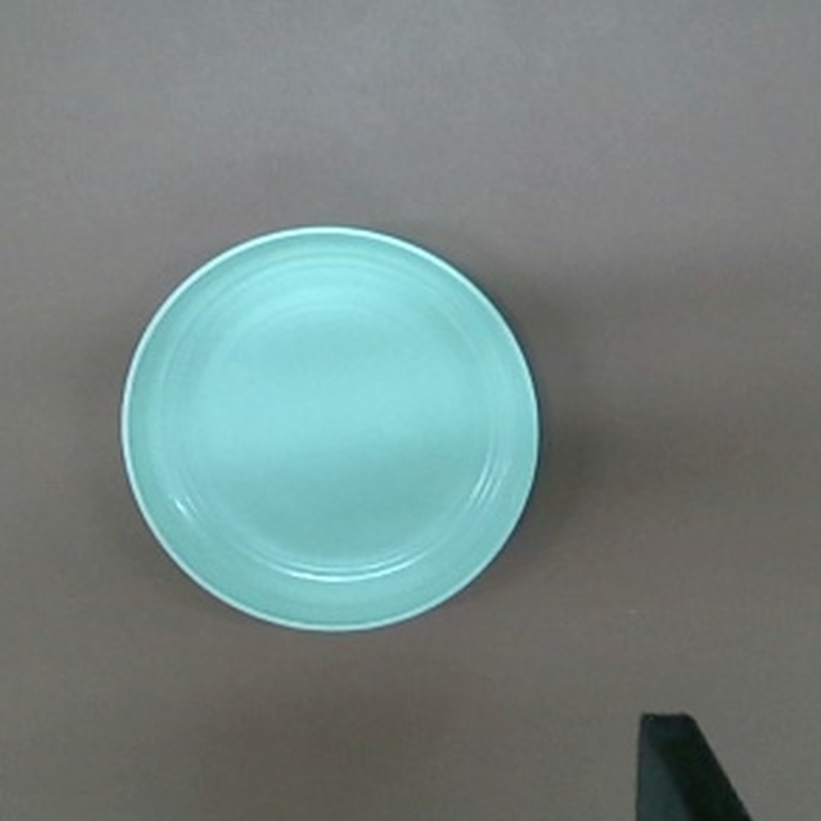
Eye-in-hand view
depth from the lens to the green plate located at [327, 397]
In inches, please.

21.0 in

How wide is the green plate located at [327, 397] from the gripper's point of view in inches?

7.8 in

